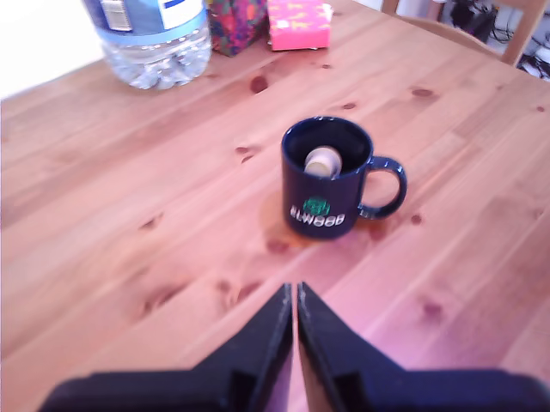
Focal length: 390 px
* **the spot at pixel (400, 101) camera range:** 21 inches
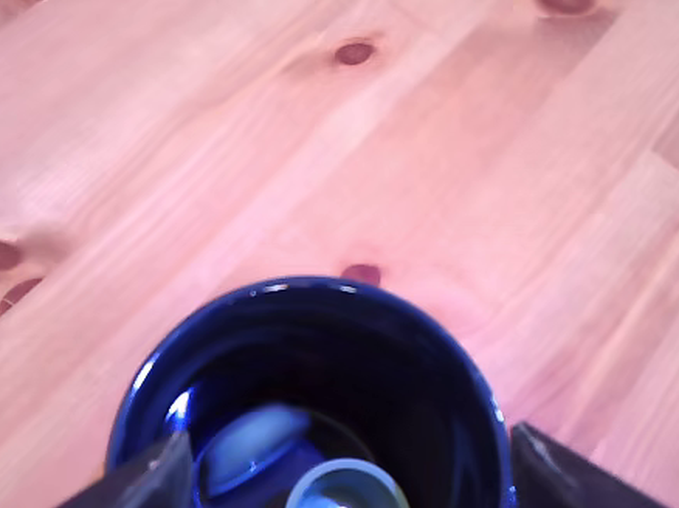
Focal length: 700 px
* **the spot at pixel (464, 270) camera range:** 11 inches
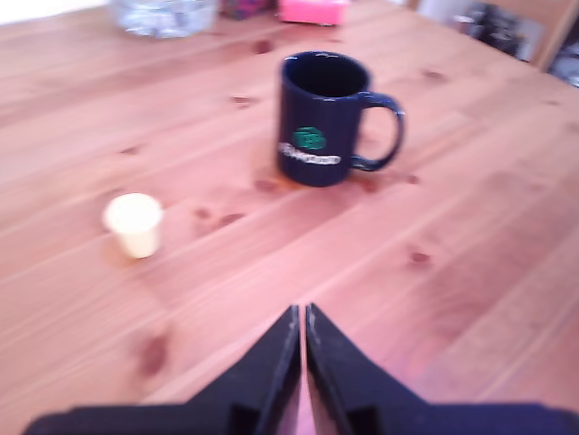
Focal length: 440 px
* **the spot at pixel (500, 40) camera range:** 52 inches
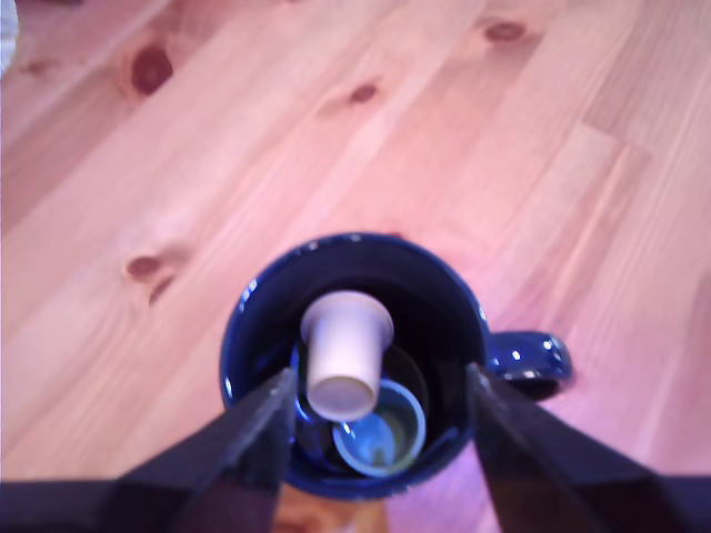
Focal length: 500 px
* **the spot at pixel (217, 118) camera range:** 12 inches
